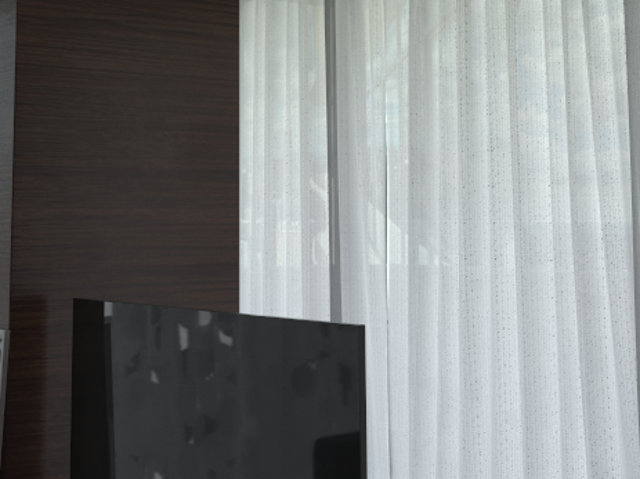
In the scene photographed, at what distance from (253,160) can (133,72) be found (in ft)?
4.68

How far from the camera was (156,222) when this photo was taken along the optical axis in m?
3.78

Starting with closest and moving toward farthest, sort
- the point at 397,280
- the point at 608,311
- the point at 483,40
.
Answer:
1. the point at 608,311
2. the point at 483,40
3. the point at 397,280

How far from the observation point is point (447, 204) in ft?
14.0

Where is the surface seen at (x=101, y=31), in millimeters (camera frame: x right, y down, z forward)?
(-663, -629, 3647)

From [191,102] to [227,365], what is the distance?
1198 millimetres

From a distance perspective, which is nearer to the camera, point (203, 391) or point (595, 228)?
point (203, 391)

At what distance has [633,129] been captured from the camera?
11.8ft

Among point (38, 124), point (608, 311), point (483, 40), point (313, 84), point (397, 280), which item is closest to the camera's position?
point (38, 124)

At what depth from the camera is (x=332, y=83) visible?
4711 millimetres

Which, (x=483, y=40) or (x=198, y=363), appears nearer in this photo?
(x=198, y=363)

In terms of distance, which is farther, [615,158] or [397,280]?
[397,280]

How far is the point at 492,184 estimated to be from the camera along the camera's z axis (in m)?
4.07

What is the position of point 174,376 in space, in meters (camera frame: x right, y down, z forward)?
(-0.36, 0.33, 3.10)

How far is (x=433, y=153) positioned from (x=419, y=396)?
0.84 meters

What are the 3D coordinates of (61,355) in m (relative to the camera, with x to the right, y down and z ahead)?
(-0.74, 0.33, 3.59)

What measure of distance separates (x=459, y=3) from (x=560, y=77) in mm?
487

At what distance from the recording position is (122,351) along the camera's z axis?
3.29 metres

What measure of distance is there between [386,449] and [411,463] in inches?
7.0

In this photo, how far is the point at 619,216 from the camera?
12.2ft

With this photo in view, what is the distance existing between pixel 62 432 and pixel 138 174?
0.78m

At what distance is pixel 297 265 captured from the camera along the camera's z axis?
493cm

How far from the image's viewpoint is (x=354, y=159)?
4633mm
